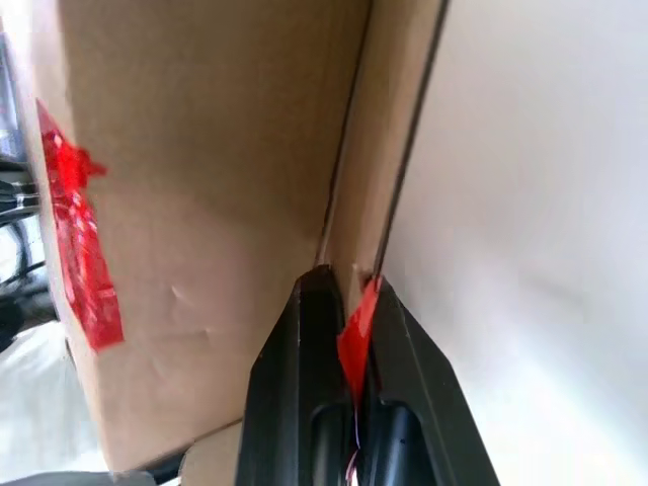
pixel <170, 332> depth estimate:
0.092 m
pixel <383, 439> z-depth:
0.061 m
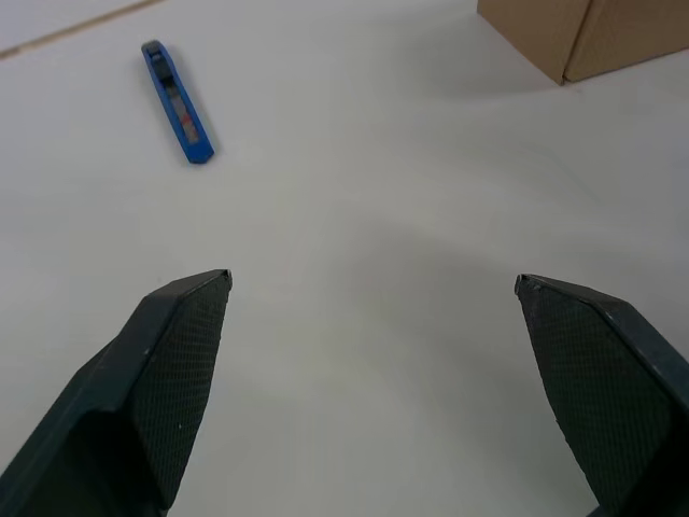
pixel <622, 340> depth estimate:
0.066 m
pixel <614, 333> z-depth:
0.068 m
